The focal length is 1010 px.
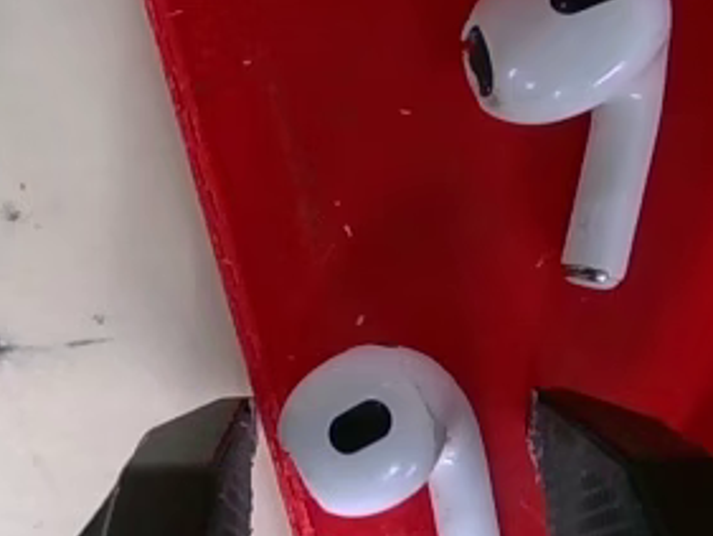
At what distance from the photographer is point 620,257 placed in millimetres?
99

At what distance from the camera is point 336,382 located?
9.4 cm

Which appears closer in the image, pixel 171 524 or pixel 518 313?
pixel 171 524

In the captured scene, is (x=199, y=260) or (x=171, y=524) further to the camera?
(x=199, y=260)

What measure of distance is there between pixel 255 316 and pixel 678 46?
0.05 meters

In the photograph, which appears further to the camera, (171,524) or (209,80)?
(209,80)

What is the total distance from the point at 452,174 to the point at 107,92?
35 millimetres

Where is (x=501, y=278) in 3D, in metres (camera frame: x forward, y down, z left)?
(0.103, 0.001, -0.015)

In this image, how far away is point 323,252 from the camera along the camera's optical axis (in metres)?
0.10

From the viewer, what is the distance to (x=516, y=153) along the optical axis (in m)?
0.10

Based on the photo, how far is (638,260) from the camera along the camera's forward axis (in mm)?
104

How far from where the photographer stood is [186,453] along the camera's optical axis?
8.0cm

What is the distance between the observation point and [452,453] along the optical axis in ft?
0.32

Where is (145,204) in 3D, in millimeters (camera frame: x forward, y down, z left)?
(104, -6, 22)

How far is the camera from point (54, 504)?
11.0 cm

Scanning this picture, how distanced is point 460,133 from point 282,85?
18 millimetres

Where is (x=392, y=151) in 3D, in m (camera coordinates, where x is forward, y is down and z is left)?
(0.100, -0.011, -0.003)

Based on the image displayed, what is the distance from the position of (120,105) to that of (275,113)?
16 millimetres

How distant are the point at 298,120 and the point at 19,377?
0.04 meters

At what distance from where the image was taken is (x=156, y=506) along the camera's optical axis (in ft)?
0.24

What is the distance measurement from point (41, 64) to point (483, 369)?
5.4 centimetres
